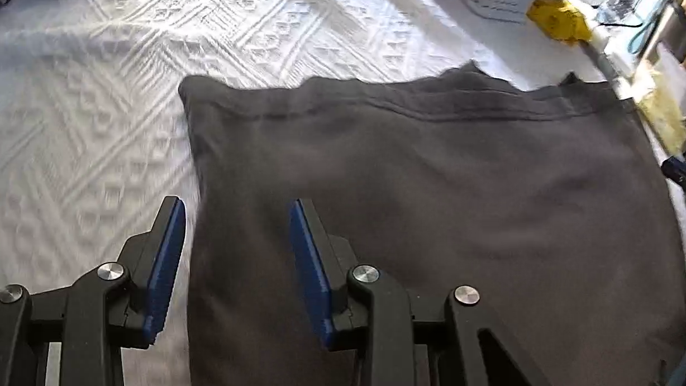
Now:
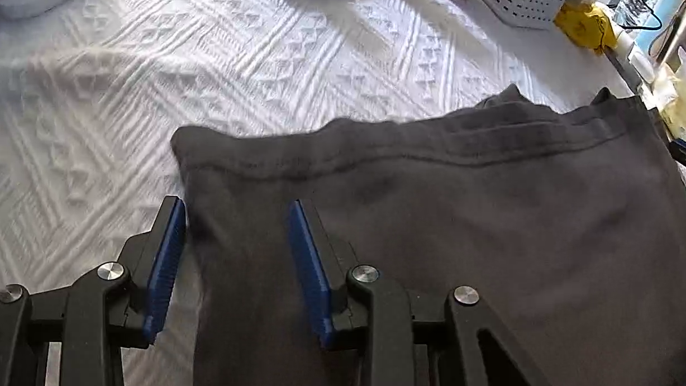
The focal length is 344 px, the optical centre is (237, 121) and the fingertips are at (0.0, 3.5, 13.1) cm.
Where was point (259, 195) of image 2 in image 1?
[247, 128]
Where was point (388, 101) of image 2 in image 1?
[358, 69]
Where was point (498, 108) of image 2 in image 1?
[456, 77]
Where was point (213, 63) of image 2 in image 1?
[213, 35]
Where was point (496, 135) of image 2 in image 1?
[454, 98]
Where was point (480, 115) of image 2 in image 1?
[440, 82]
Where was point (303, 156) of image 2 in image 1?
[282, 102]
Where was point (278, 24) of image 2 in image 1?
[268, 8]
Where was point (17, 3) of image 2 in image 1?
out of view
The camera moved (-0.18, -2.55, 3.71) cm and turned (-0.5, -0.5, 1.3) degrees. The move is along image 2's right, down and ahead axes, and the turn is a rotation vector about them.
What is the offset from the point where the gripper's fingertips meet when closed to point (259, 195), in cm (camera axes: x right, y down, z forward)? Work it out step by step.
In image 1: (247, 128)
Lens distortion: small
Corrected for the turn = (247, 128) rotated by (0.5, 0.5, -1.3) degrees = (250, 125)
Parallax in y = 125 − 195 = -70 px
Pixels from centre = 125 − 121 = 4 px
Depth = (focal length × move down − pixels from centre × move ahead) ÷ parallax = (344 × (-2.55) − 4 × 3.71) ÷ (-70) = (-877.2 − 14.84) ÷ (-70) = -892.04 ÷ (-70) = 12.7 cm
Right of the camera = (x − centre x) × depth ÷ focal length = (259 − 237) × 12.7 ÷ 344 = 0.8 cm
Down from the camera = (y − centre y) × depth ÷ focal length = (195 − 121) × 12.7 ÷ 344 = 2.7 cm
Offset = (right, down, depth) − fingertips = (0.8, 2.7, 12.7) − (0.0, 3.5, 13.1) = (0.8, -0.8, -0.4) cm
Between the fingers? yes
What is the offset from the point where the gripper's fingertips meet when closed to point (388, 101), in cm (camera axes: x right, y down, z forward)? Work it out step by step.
In image 1: (358, 69)
Lens distortion: small
Corrected for the turn = (358, 69) rotated by (0.5, 0.5, -1.3) degrees = (360, 63)
Parallax in y = 63 − 101 = -38 px
Pixels from centre = 63 − 121 = -58 px
Depth = (focal length × move down − pixels from centre × move ahead) ÷ parallax = (344 × (-2.55) − (-58) × 3.71) ÷ (-38) = (-877.2 − (-215.18)) ÷ (-38) = -662.02 ÷ (-38) = 17.4 cm
Right of the camera ≈ 8.2 cm
Down from the camera ≈ -1.1 cm
Offset = (right, down, depth) − fingertips = (8.2, -1.1, 17.4) − (0.0, 3.5, 13.1) = (8.2, -4.6, 4.3) cm
Between the fingers? no
